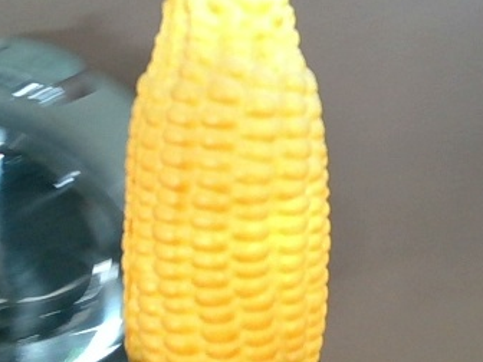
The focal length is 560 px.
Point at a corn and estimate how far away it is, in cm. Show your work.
Location: (226, 237)
Endpoints: (127, 188), (327, 188)
Apparent size = 327 - 127 = 200 px
Actual size ≈ 4.2 cm
Distance from the camera = focal length × actual size / apparent size = 560 × 4.2 / 200 = 11.8 cm
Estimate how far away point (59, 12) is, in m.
0.34
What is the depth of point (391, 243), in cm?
39.5
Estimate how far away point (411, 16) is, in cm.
35.4
